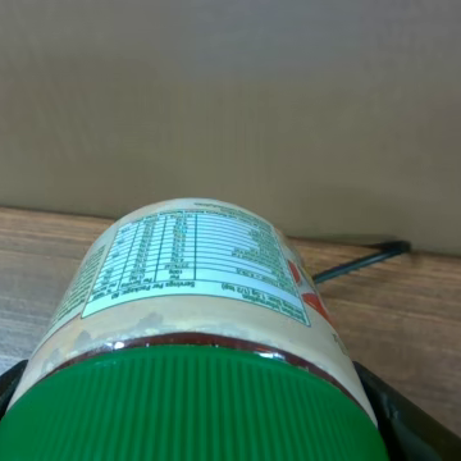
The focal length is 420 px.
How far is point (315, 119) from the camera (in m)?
0.179
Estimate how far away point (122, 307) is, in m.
0.071
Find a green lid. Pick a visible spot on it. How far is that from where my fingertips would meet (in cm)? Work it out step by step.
Where the fingertips would meet: pixel (191, 382), depth ~ 9.5 cm
Green lid: pixel (160, 402), depth ~ 5.5 cm
Ahead = object depth - fingertip depth = 5.5 - 9.5 = -4.0 cm
Right of the fingertips ~ -0.4 cm
Down from the fingertips ~ -1.2 cm
Distance = sqrt(ahead**2 + right**2 + down**2) = sqrt((-4.0)**2 + (-0.4)**2 + (-1.2)**2) = 4.2 cm
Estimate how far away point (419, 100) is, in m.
0.160
